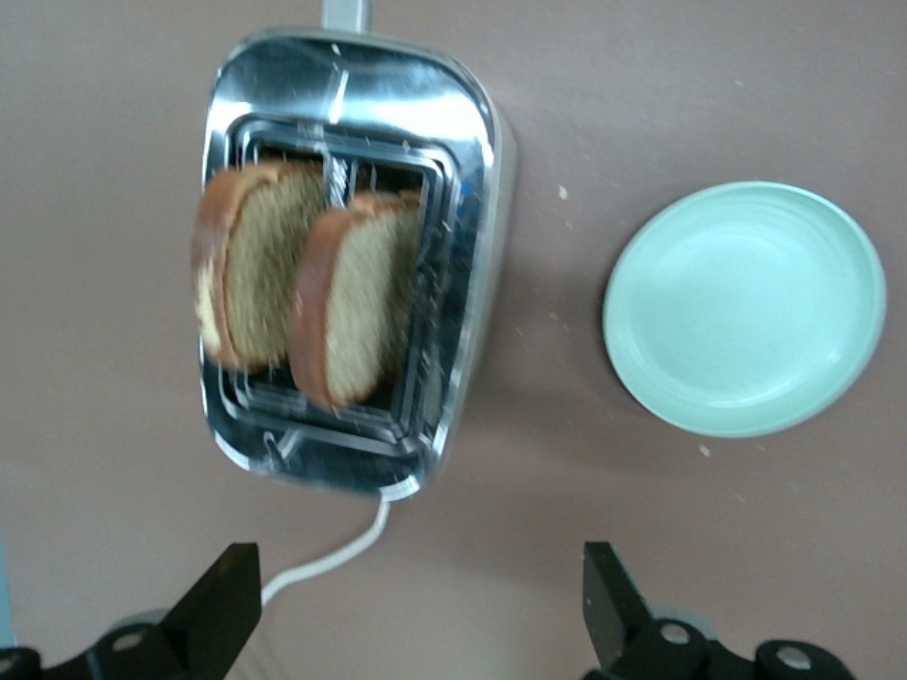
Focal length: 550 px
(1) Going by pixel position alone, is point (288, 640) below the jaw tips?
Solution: Yes.
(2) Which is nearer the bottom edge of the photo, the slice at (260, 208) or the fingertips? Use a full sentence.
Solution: The fingertips are closer to the bottom edge than the slice at (260, 208).
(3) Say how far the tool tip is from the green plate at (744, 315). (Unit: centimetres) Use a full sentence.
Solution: Right now, the green plate at (744, 315) is 36.5 centimetres from the gripper tips.
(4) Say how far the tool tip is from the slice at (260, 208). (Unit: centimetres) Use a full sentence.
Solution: Right now, the slice at (260, 208) is 17.8 centimetres from the gripper tips.
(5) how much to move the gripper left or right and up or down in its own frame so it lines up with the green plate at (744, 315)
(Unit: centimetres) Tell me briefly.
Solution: Shift 23.5 centimetres right and 6.3 centimetres up.
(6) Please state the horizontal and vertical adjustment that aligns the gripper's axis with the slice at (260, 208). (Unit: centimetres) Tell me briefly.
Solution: Move 8.3 centimetres left and 11.8 centimetres up.
